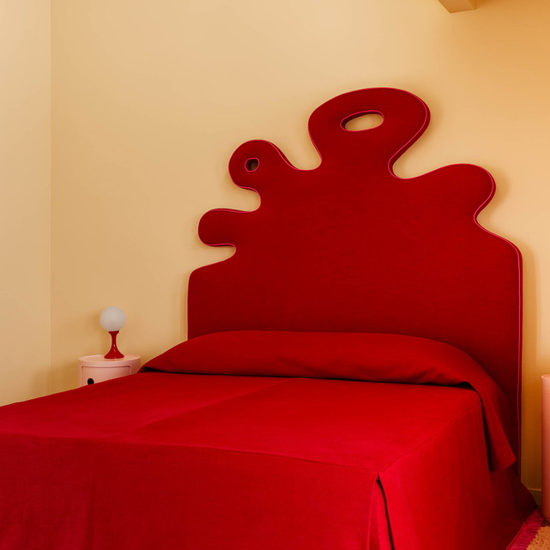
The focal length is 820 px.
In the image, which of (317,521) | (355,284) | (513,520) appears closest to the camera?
(317,521)

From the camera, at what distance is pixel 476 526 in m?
2.52

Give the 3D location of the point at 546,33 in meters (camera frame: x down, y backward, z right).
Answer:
(-0.99, -3.50, 1.10)

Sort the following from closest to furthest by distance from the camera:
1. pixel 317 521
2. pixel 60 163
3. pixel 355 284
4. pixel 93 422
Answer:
pixel 317 521 < pixel 93 422 < pixel 355 284 < pixel 60 163

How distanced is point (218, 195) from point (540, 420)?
178 centimetres

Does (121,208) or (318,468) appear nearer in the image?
(318,468)

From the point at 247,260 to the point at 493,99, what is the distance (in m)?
1.28

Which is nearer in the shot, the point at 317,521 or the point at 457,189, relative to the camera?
the point at 317,521

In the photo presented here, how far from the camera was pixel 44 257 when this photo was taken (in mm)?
4324

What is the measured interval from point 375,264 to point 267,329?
1.92 feet

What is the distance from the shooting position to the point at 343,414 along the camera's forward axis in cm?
243

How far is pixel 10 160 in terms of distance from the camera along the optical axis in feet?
13.4

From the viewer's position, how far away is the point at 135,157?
4.20 meters

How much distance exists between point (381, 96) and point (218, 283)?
44.7 inches

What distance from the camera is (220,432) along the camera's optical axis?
2.12 meters

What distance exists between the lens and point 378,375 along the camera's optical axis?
3126 mm

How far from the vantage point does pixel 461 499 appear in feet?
7.79

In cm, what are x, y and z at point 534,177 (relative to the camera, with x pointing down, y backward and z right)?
(-40, -348, 106)

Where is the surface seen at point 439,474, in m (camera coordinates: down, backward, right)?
(0.53, -2.20, 0.44)

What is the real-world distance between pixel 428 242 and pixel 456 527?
5.02 ft

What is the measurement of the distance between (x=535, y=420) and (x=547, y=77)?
1.41 meters

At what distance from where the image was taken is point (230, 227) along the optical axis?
3934 mm
